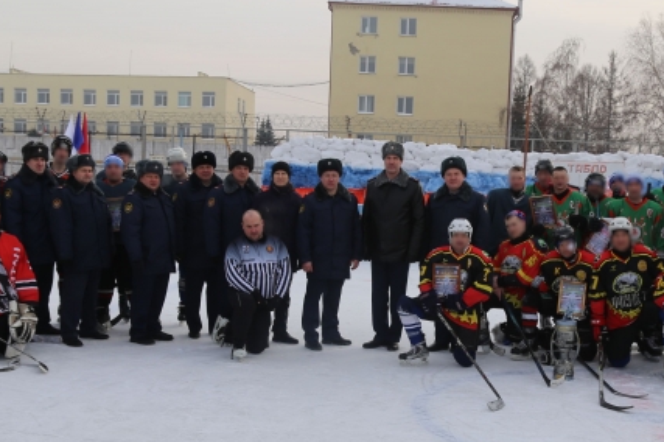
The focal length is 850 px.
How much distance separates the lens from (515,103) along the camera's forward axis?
43983 millimetres

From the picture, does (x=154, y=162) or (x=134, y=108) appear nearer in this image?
(x=154, y=162)

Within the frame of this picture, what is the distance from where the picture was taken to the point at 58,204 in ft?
23.1

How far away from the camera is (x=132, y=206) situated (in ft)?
23.9

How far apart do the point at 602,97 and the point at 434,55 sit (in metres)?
9.48

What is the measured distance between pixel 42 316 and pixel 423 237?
342 cm

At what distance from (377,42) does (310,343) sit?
3244 cm

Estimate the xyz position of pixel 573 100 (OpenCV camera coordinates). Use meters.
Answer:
(12.42, -6.18, 43.81)

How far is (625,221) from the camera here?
6579 mm

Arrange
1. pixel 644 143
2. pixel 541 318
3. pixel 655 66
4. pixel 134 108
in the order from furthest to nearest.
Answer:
pixel 134 108 → pixel 655 66 → pixel 644 143 → pixel 541 318

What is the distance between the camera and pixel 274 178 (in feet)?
23.9

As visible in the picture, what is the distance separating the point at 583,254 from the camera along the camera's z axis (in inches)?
267

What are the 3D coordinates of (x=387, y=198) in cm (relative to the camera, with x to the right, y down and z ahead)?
(49, -19, 738)

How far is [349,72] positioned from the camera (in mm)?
38428

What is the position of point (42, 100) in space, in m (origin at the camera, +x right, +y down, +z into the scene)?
(-17.67, -7.30, 53.04)

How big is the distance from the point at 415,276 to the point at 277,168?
5.56 meters

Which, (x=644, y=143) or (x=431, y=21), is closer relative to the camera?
(x=644, y=143)

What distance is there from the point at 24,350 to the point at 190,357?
130 cm

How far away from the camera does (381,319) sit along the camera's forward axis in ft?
24.4

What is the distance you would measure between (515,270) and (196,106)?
47.5 m

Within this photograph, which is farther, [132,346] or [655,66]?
[655,66]

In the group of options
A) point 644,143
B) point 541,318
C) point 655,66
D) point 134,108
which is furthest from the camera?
point 134,108

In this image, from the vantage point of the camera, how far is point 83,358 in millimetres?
6665
